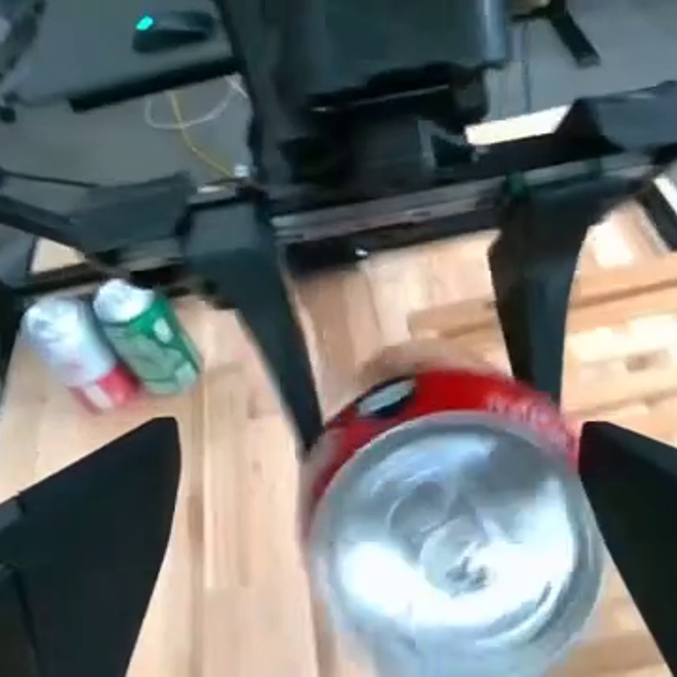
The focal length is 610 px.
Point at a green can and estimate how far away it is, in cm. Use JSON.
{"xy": [140, 320], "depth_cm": 53.5}
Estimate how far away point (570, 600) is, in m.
0.124
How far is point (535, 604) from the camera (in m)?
0.124
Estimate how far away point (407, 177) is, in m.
0.188
